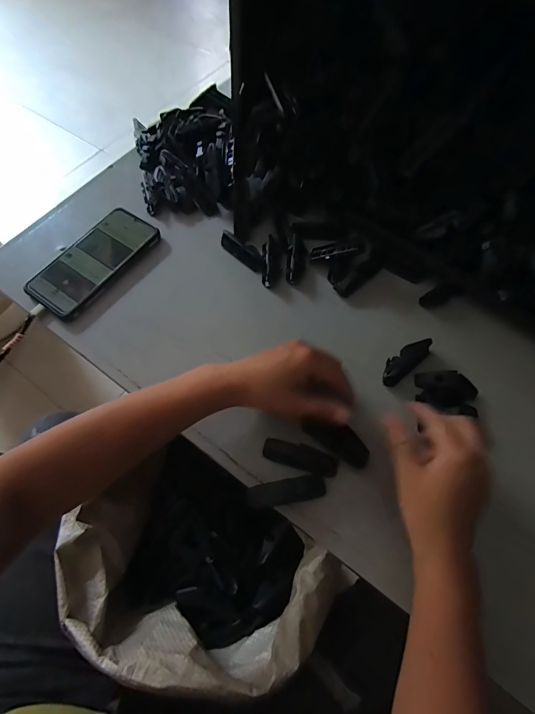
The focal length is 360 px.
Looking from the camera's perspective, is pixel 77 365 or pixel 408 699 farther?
pixel 77 365

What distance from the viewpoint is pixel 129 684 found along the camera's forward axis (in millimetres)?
321

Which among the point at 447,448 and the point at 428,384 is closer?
the point at 447,448

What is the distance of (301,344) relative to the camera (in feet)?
1.133

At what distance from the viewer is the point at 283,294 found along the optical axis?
461 mm

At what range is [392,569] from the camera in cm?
35.3

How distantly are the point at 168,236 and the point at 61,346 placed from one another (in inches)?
26.77

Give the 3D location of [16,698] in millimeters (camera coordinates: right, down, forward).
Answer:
(-259, 352, 359)

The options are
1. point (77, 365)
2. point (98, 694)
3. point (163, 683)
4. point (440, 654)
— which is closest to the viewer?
point (440, 654)

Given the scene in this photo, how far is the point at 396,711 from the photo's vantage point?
10.68 inches

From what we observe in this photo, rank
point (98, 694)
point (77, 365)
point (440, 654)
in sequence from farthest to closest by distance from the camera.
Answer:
point (77, 365) > point (98, 694) > point (440, 654)

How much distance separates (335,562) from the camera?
39.4cm

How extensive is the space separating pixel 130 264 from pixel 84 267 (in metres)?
0.056

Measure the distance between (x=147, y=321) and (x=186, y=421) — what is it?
0.532ft

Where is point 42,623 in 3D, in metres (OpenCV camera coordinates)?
(-0.270, 0.319, 0.420)

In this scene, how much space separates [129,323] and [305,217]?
0.265 metres

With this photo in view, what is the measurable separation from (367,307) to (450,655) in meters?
0.333

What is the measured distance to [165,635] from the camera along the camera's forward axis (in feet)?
1.227

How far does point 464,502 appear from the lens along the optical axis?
0.291 m

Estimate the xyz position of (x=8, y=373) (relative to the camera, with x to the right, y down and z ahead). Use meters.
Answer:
(-0.710, 0.044, 0.961)

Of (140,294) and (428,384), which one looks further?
(140,294)

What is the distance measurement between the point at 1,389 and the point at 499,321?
1141 mm

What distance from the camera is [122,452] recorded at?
0.960 ft
